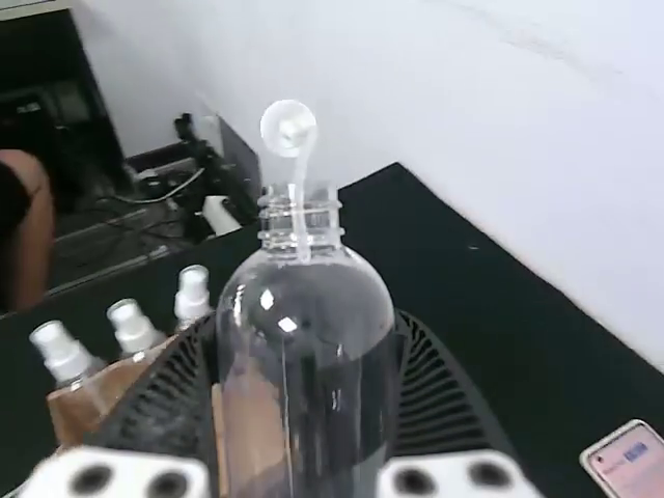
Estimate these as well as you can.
### How far away from the viewer does the point at (438, 33) sit? Roughly is fine.
The point at (438, 33) sits about 55 centimeters away.

### Please tell me the depth of the point at (607, 137) as seen from the camera. Roughly is fine.
Around 44 centimeters.

### Please verify whether the lens is less than 26 centimeters from the point at (497, 193). (yes/no)
No.

### Please determine how far apart the point at (59, 126) and the point at (50, 433) are. Roughly is fine.
It's about 147 centimeters.

### Of the two, the point at (59, 126) and the point at (21, 449), which is closest to the camera?
The point at (21, 449), I think.

### Check which of the point at (50, 433) and the point at (55, 135) is farther from the camera.
The point at (55, 135).

### How far apart, point to point, are the point at (607, 137) and the point at (21, 449)? Roughly is fine.
I'd say 60 centimeters.

